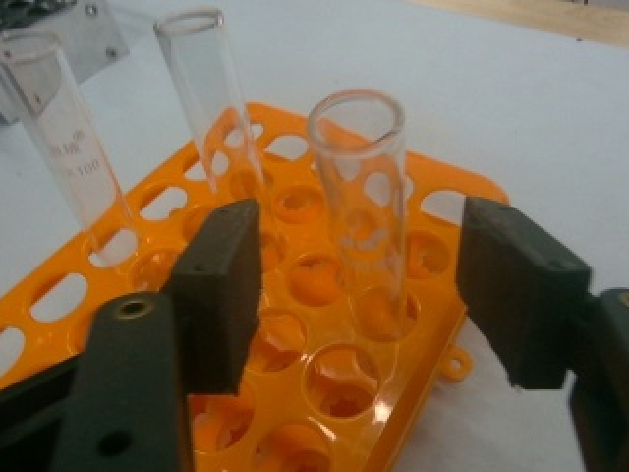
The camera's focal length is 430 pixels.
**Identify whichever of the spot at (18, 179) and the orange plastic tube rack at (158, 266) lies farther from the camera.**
That's the spot at (18, 179).

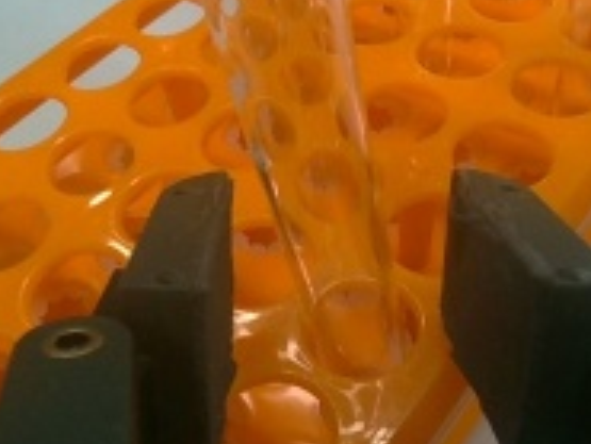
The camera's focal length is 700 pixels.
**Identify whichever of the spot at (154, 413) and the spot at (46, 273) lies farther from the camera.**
That's the spot at (46, 273).

